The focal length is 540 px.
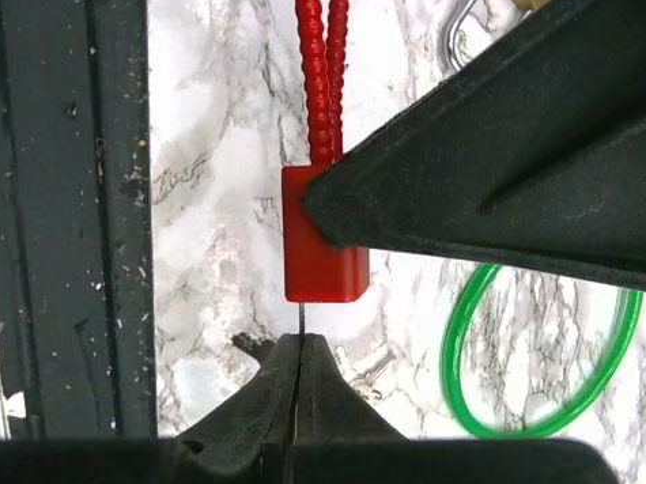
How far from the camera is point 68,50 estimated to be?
28.2cm

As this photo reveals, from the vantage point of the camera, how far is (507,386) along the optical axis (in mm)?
439

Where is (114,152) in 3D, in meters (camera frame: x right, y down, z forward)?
(-0.116, -0.049, 0.300)

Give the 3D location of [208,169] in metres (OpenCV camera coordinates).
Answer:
(-0.067, -0.043, 0.318)

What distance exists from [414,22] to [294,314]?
0.205m

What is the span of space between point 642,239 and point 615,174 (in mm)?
14

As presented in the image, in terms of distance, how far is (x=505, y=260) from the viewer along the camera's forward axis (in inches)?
4.12

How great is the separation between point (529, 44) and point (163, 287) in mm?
272

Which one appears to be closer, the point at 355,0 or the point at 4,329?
the point at 4,329

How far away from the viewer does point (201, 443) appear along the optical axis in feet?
0.240

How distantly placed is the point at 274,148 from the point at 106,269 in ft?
0.400

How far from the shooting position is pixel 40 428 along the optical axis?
1.011ft

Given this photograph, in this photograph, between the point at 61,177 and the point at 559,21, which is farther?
the point at 61,177

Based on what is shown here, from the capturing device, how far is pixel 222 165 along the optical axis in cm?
32.1

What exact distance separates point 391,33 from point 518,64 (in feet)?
0.898

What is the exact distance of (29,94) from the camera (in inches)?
10.96

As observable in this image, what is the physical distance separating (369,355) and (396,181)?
292 millimetres

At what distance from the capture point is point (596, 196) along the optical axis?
0.096 metres

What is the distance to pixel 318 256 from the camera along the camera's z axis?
4.63 inches

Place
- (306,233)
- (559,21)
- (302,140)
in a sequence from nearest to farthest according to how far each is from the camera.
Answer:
(559,21), (306,233), (302,140)

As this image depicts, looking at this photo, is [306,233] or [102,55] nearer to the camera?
[306,233]

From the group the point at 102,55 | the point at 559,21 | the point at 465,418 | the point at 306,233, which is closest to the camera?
the point at 559,21

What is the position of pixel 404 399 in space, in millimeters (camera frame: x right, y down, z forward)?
(62, 120, 401)
